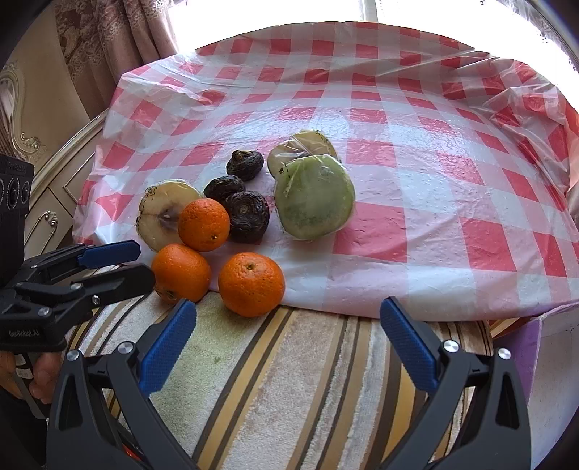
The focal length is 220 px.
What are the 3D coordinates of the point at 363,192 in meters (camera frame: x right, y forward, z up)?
(0.067, 0.191, 0.041)

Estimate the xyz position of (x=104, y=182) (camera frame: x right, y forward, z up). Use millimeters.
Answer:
(-310, 271, 93)

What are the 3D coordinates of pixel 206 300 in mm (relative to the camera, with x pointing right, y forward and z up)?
(-59, 147, -45)

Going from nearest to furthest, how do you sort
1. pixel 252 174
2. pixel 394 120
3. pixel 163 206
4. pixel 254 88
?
1. pixel 163 206
2. pixel 252 174
3. pixel 394 120
4. pixel 254 88

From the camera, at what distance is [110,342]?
10.8 cm

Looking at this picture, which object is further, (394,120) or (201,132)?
(201,132)

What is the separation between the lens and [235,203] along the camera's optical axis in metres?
0.17

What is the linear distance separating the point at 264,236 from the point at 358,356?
115 millimetres

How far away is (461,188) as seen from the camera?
6.95 inches

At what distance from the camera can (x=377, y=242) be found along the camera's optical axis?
0.16 meters

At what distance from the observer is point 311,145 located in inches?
7.52

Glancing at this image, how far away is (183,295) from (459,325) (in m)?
0.20

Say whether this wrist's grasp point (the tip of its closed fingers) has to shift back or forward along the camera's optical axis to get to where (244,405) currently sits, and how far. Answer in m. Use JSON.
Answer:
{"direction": "back", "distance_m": 0.044}

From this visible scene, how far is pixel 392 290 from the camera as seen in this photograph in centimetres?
13.2

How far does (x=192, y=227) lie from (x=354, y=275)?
0.376 ft

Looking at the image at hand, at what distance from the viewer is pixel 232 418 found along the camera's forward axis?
0.261ft

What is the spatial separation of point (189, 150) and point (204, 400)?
13.13 inches

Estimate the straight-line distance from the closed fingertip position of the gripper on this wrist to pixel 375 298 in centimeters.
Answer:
5.5

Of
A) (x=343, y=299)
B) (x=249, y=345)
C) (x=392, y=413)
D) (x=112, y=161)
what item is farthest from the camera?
(x=112, y=161)

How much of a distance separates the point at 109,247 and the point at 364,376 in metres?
0.21

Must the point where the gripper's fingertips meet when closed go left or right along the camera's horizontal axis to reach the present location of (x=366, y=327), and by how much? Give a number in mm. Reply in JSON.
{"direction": "right", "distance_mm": 48}

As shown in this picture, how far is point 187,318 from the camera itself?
0.321 ft

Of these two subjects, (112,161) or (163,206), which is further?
(112,161)

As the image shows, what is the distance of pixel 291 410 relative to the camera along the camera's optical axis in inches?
3.30

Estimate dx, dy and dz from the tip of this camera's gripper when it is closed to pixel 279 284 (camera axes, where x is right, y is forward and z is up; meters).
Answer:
(-0.006, 0.002, 0.009)

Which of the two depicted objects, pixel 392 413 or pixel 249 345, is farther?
pixel 249 345

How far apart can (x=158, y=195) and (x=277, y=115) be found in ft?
0.81
